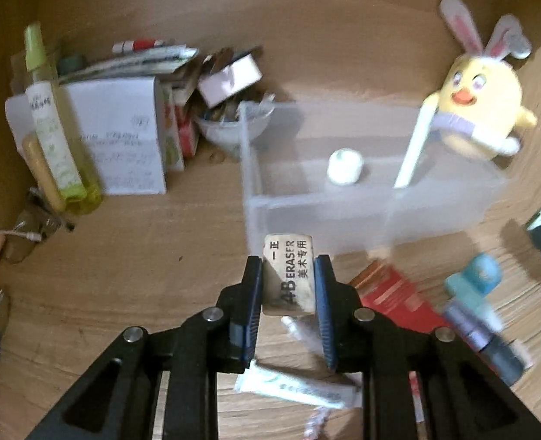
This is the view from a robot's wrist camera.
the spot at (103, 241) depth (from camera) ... 23.4cm
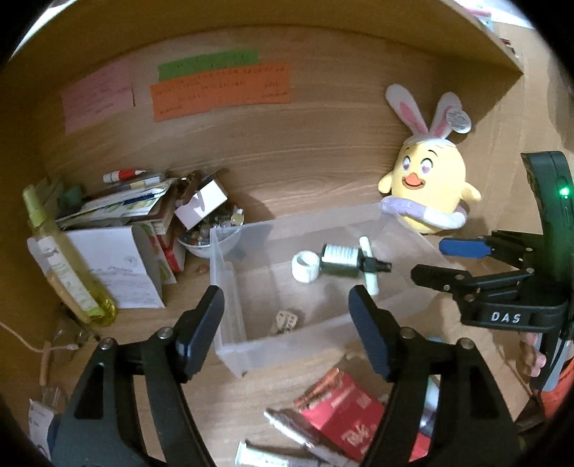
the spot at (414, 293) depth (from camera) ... 18.3cm
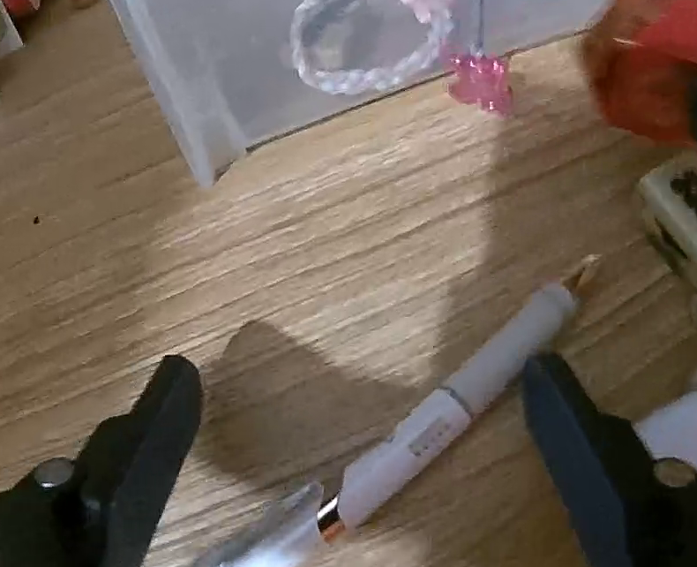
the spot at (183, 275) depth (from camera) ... 15.2cm
